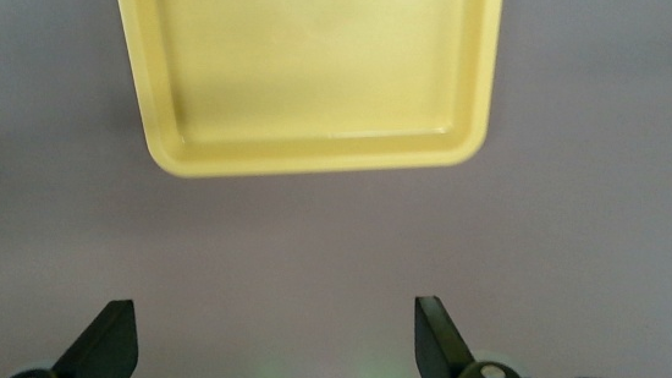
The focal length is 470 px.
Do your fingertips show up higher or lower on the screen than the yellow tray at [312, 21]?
lower
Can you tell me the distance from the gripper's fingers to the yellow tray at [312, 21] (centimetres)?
32.2
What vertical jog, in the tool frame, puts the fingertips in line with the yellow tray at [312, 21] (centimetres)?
13.1 up
